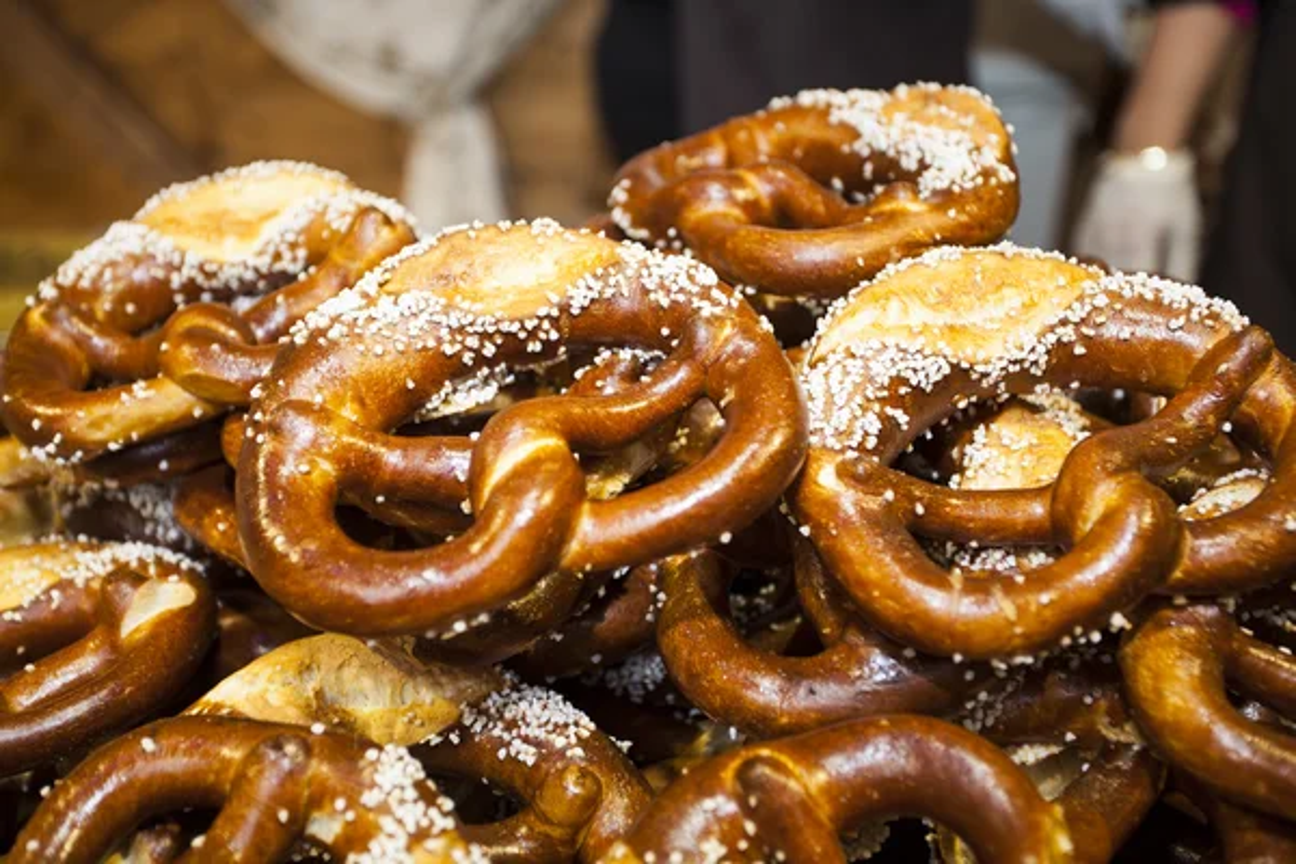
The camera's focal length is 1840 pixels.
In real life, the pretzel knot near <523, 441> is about 16.0 cm long.
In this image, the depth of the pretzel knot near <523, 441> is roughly 51.3 cm.
